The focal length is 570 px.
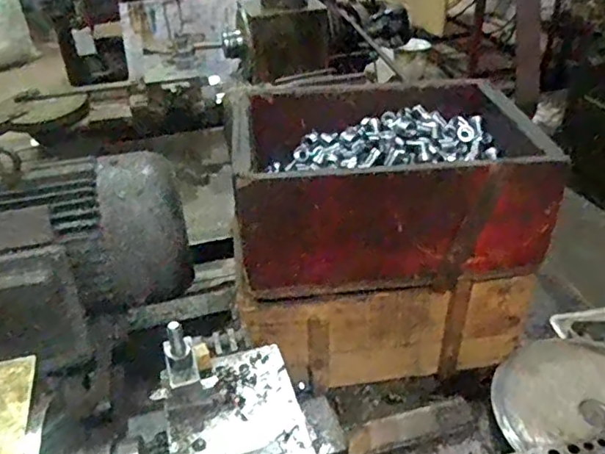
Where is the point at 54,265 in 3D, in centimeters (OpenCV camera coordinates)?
(-25.4, 4.0, 58.3)

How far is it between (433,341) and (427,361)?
0.036 metres

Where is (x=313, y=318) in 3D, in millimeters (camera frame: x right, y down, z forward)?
(13, 108, 671)

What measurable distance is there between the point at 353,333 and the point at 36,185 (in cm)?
40.7

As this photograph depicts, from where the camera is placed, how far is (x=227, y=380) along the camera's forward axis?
0.517 m

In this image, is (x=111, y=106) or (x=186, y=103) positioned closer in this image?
(x=186, y=103)

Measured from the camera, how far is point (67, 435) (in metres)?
0.406

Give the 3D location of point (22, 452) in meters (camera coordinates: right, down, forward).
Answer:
(-0.177, 0.142, 0.358)

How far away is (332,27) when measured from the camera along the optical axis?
4.364 ft

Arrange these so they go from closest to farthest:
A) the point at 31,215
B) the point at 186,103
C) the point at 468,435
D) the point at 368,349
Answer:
1. the point at 468,435
2. the point at 31,215
3. the point at 368,349
4. the point at 186,103

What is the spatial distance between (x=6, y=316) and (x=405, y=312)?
43.6cm

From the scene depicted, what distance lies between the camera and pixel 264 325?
670mm

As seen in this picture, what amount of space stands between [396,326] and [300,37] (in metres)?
0.874

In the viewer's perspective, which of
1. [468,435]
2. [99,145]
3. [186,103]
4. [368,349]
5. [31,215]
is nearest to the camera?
[468,435]

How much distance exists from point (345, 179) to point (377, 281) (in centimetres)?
14.1

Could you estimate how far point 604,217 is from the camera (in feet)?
7.614

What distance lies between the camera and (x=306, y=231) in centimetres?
60.8

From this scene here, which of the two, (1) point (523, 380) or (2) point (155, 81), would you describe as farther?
(2) point (155, 81)

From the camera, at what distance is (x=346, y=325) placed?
0.683 m

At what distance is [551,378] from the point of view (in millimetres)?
576

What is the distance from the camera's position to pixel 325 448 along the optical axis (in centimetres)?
52.2

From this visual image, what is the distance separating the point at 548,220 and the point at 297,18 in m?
0.871

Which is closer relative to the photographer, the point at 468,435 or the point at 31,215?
the point at 468,435
